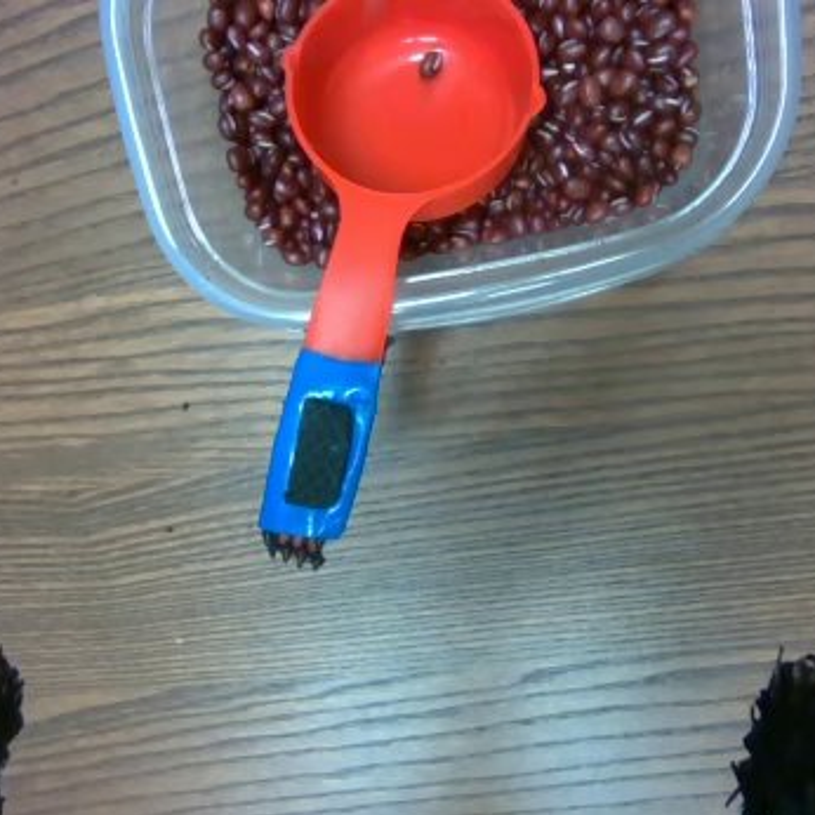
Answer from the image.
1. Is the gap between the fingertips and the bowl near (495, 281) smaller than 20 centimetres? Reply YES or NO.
YES.
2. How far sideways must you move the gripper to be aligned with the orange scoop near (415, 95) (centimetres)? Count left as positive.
-0.5
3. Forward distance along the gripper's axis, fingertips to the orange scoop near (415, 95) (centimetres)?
14.5
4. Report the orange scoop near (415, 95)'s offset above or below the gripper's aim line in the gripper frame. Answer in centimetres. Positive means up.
+6.6
